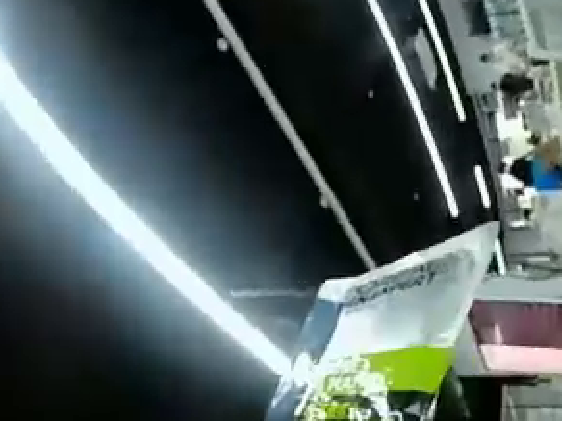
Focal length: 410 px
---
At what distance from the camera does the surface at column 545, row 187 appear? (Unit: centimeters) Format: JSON {"value_cm": 264}
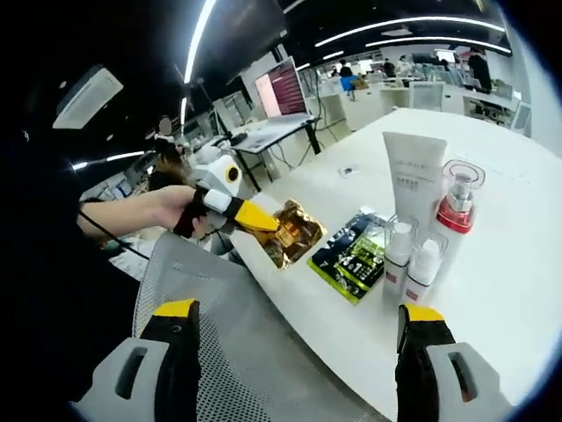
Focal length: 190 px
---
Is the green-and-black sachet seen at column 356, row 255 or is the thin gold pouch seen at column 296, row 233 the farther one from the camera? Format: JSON {"value": "green-and-black sachet"}
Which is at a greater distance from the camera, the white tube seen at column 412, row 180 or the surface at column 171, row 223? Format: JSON {"value": "surface at column 171, row 223"}
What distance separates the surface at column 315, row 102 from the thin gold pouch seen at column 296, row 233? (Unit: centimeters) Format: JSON {"value_cm": 361}
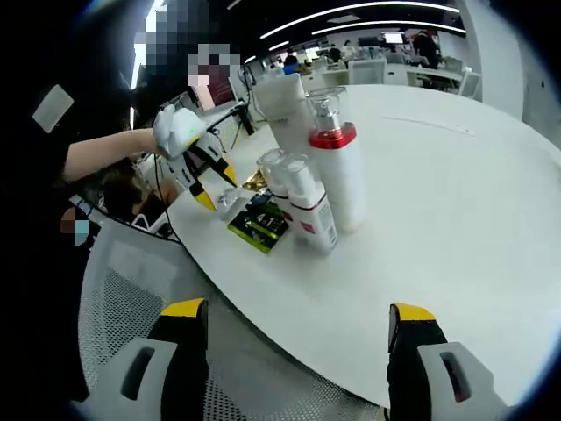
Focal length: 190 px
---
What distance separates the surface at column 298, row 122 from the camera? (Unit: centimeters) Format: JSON {"value_cm": 16}
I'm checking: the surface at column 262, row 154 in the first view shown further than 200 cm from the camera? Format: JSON {"value": true}
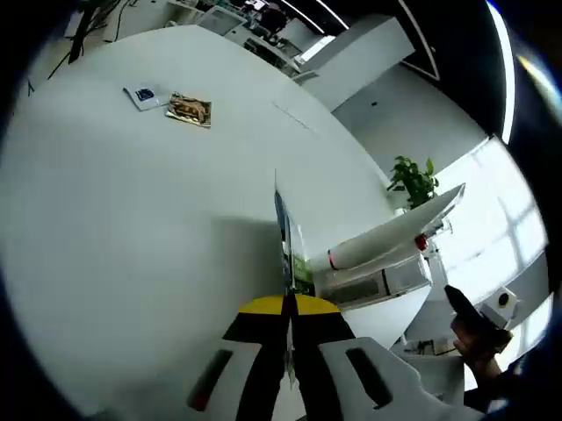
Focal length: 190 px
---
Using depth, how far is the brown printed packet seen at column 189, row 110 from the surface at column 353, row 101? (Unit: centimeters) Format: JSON {"value_cm": 386}
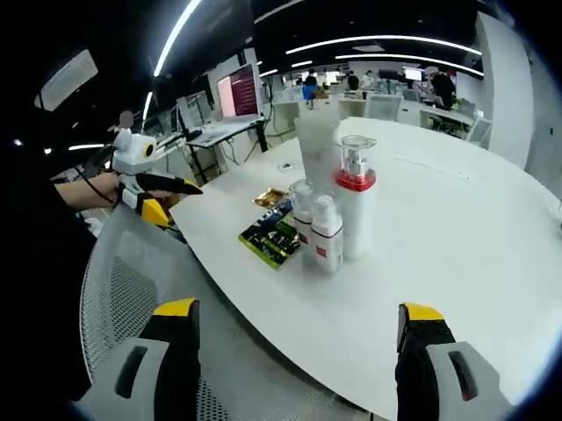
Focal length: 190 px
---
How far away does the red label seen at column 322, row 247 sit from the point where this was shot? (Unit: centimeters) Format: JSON {"value_cm": 21}
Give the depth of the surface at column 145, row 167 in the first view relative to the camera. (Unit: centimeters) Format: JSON {"value_cm": 239}
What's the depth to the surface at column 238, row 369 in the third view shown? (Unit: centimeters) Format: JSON {"value_cm": 16}
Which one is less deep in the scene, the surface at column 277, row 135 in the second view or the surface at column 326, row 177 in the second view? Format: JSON {"value": "surface at column 326, row 177 in the second view"}
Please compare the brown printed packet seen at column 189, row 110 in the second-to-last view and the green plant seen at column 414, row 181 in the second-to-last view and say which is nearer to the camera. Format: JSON {"value": "brown printed packet"}
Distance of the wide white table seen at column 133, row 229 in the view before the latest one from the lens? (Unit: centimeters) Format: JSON {"value_cm": 10}
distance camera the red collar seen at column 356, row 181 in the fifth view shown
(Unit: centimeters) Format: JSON {"value_cm": 18}
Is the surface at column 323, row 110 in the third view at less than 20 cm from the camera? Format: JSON {"value": true}
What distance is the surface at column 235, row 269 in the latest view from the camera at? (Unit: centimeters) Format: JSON {"value_cm": 28}
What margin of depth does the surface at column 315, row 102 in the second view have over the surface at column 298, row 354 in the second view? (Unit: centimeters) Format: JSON {"value_cm": 280}
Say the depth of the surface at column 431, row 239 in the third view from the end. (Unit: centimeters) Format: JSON {"value_cm": 18}
